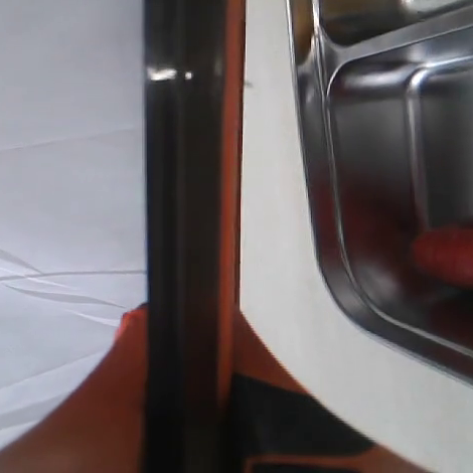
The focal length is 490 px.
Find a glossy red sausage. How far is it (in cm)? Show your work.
Position in the image: (463, 257)
Endpoints: (457, 285), (460, 227)
Apparent size = √((460 - 457)² + (285 - 227)²) = 58 px
Physical size ≈ 2.6 cm
Distance = focal length × physical size / apparent size = 490 × 2.6 / 58 = 22.0 cm
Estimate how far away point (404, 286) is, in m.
0.243
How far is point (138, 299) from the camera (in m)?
0.599
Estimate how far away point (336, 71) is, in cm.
23.6
